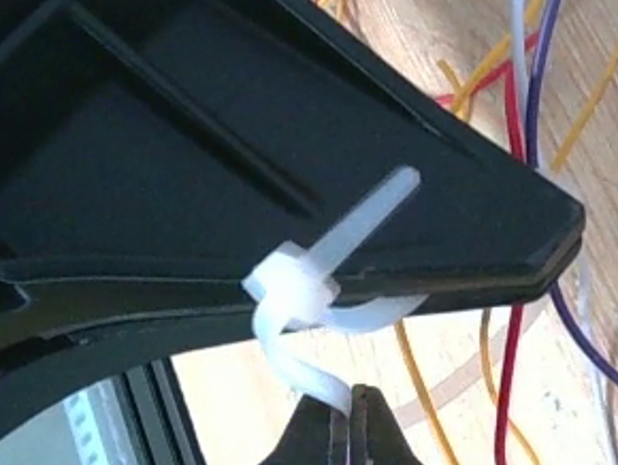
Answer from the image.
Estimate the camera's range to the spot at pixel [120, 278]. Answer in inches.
4.7 in
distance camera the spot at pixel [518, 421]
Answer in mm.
203 mm
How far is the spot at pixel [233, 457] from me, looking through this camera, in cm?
32.5 cm
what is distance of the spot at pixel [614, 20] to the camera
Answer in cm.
17.3 cm
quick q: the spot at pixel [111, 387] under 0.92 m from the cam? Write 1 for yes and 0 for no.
1
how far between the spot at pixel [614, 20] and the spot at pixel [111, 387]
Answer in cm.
30.6 cm
